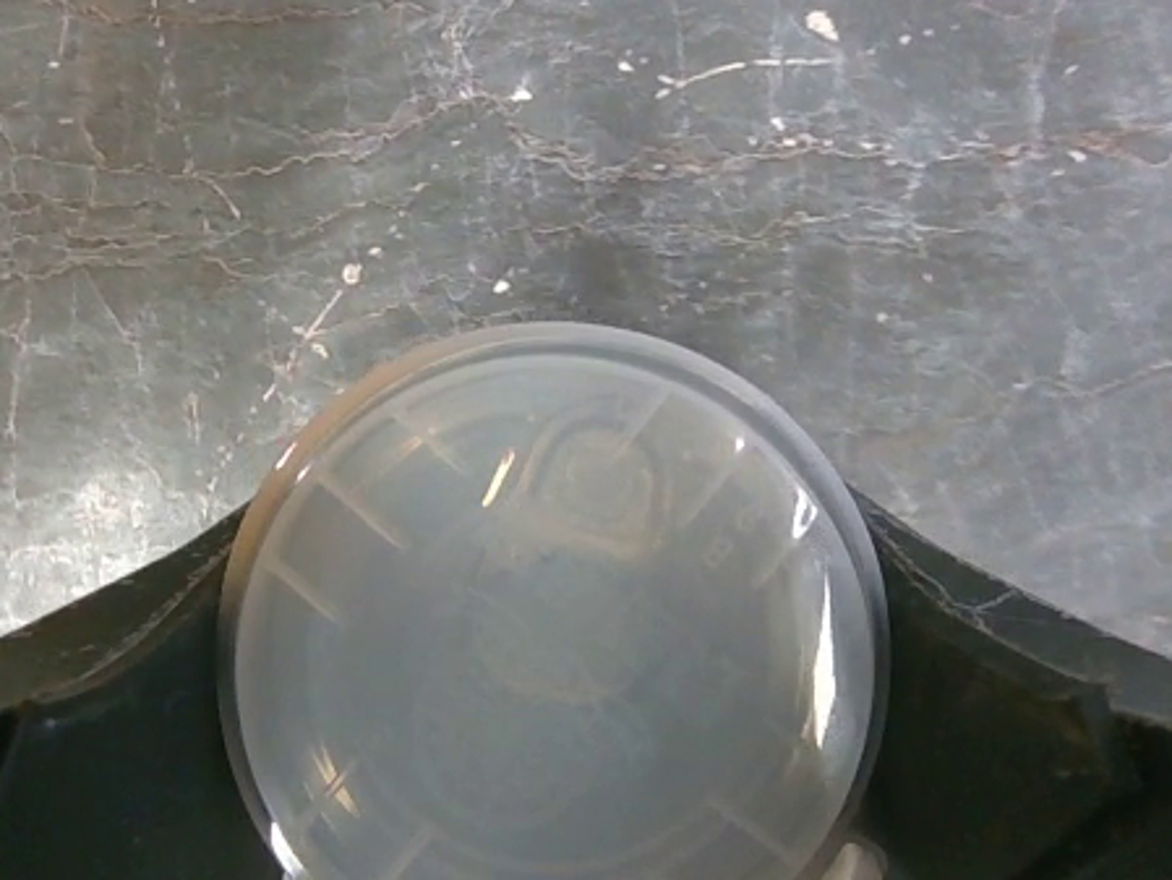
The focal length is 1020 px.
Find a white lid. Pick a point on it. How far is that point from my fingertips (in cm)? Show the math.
Where the fingertips would meet: pixel (561, 502), depth: about 14.9 cm
White lid: pixel (554, 625), depth: about 9.7 cm
Forward = object depth - fingertip depth = 9.7 - 14.9 = -5.2 cm
Right of the fingertips: about 0.0 cm
Down from the fingertips: about 0.6 cm
Total distance = sqrt(forward^2 + right^2 + down^2) = sqrt((-5.2)^2 + 0.0^2 + 0.6^2) = 5.2 cm
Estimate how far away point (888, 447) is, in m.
0.260
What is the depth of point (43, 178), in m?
0.236
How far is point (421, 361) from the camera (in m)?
0.103
